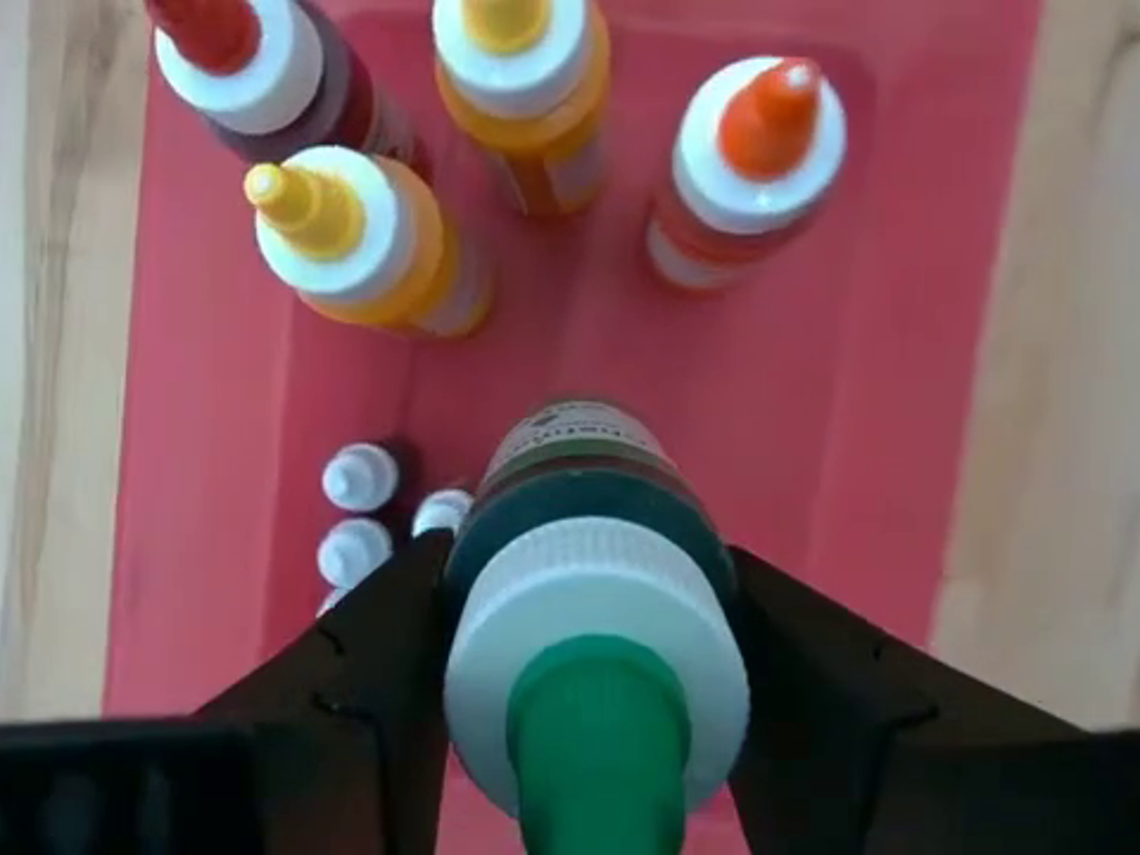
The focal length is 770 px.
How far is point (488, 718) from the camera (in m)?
0.072
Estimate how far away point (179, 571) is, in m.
0.260
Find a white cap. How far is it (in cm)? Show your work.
Pixel: (355, 547)
Opposite edges: (323, 575), (381, 526)
Span in pixels = sqrt((381 - 323)^2 + (575 - 526)^2) = 76 px
Physical span: about 2.1 cm
Depth = focal length * physical span / span in pixels = 770 * 2.1 / 76 = 21.3 cm
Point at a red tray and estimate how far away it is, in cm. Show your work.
Pixel: (794, 381)
Opposite edges: (131, 357), (972, 357)
Span in pixels = 972 - 131 = 841 px
Physical span: about 27.7 cm
Depth = focal length * physical span / span in pixels = 770 * 27.7 / 841 = 25.4 cm
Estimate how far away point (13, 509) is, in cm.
26.8
